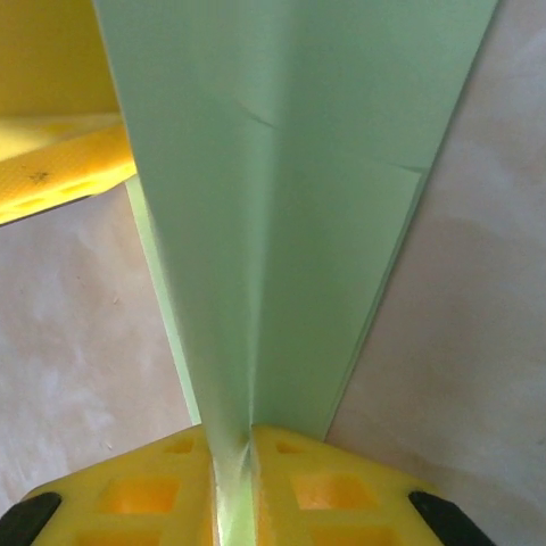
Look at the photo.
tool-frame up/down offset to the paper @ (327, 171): up: 2.1 in
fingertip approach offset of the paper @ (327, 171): 0.5 in
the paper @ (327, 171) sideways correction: right: 0.6 in
